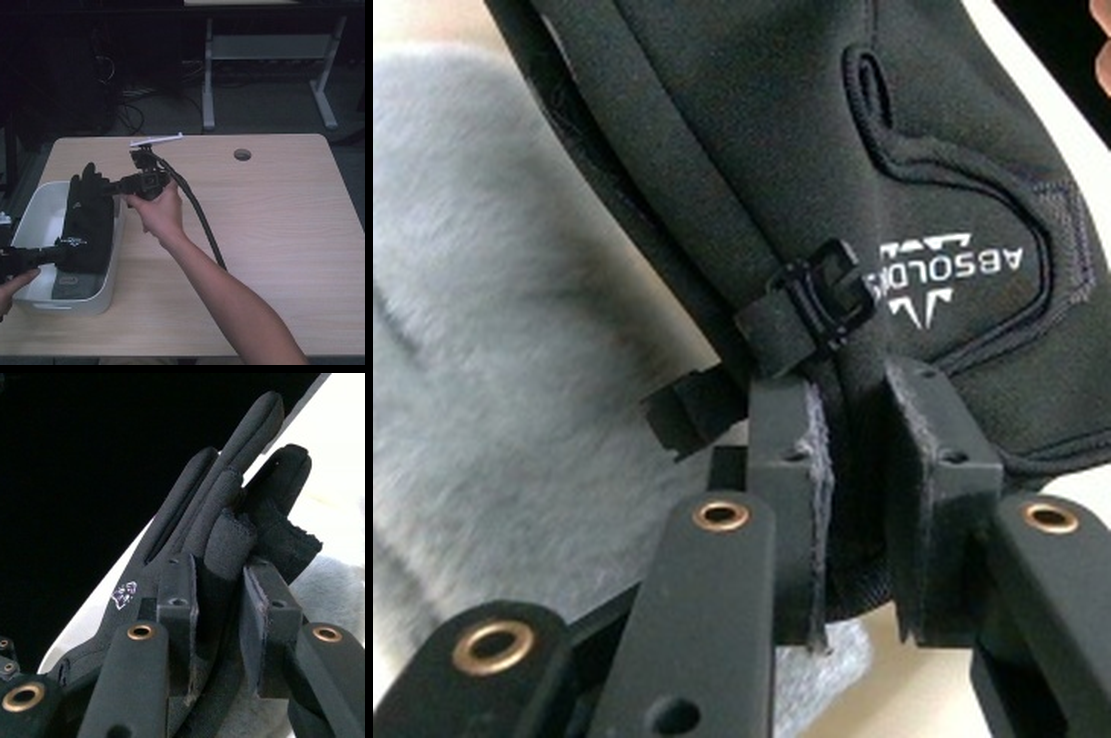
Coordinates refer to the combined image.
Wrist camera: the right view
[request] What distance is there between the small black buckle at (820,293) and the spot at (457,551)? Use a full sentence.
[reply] The distance of the small black buckle at (820,293) from the spot at (457,551) is about 4.1 inches.
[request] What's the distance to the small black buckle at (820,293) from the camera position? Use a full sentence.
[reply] The small black buckle at (820,293) appears at a camera distance of 3.7 inches.
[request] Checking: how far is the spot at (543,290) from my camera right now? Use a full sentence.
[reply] The spot at (543,290) is at a depth of 7.0 inches.
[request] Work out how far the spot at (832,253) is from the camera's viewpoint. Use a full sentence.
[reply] Judging by eye, the spot at (832,253) is 3.7 inches from the camera.
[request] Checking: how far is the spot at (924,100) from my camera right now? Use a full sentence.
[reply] Relative to the camera, the spot at (924,100) sits at a depth of 4.7 inches.
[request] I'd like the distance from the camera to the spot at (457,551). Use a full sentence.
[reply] From the viewpoint of this photo, the spot at (457,551) is 5.9 inches away.
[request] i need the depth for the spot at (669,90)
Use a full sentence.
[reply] The camera is separated from the spot at (669,90) by 3.8 inches.
